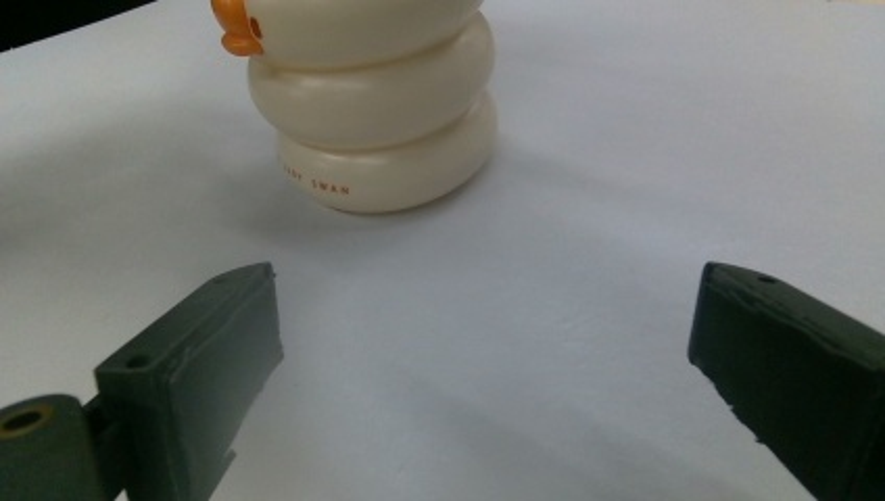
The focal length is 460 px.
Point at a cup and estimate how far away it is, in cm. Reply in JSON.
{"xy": [372, 103], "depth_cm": 15.5}
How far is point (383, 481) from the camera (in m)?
0.12
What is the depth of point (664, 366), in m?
0.14
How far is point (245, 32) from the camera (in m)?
0.14
